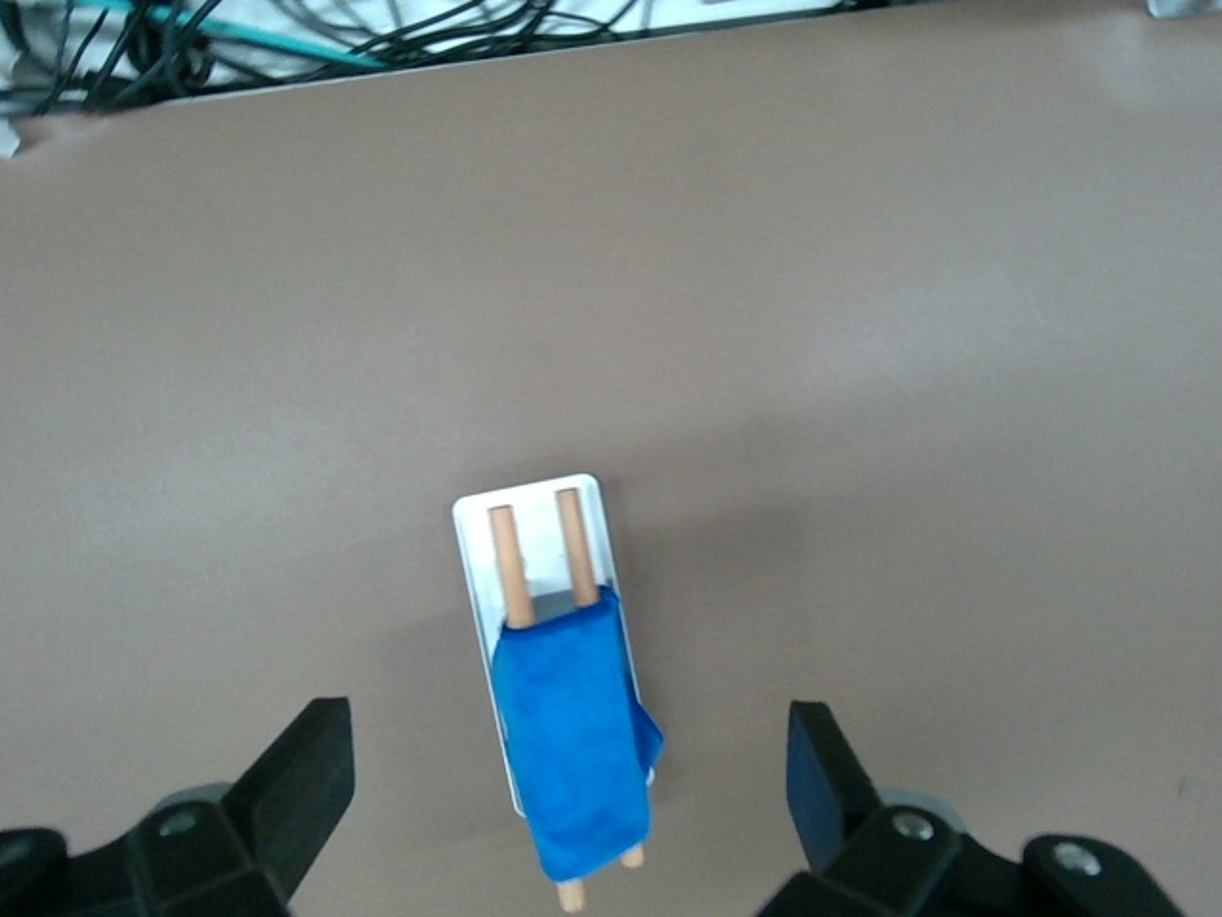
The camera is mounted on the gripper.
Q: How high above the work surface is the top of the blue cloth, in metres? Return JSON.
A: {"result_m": 0.138}
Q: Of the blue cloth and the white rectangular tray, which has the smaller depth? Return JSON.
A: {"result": "blue cloth"}
